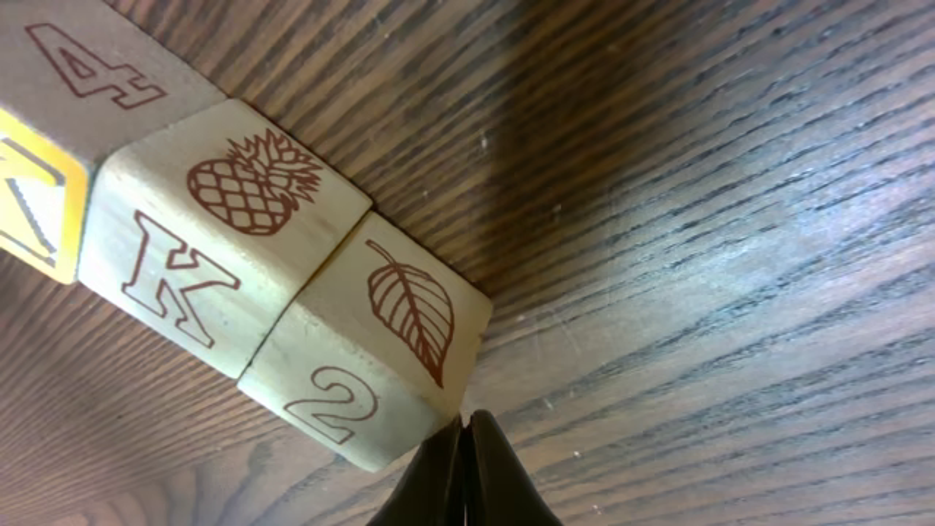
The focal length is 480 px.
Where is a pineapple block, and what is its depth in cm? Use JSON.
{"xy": [222, 211], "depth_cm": 6.8}
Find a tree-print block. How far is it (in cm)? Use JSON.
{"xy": [358, 371], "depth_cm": 7.2}
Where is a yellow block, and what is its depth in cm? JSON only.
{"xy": [44, 177], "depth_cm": 6.4}
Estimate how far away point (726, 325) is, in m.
0.08
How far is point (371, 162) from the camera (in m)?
0.08
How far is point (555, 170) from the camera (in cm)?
7.6
